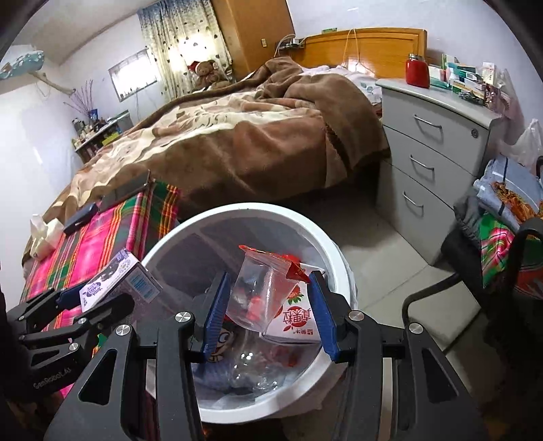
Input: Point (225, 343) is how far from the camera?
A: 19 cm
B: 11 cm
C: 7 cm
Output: A
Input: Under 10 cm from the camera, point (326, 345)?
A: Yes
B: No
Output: A
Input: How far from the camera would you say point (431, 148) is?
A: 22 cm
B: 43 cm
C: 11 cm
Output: B
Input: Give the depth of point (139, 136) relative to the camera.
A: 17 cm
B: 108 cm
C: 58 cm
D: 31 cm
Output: B
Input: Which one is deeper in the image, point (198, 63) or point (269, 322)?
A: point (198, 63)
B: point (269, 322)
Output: A
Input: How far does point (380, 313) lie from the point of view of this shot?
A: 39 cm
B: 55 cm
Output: B
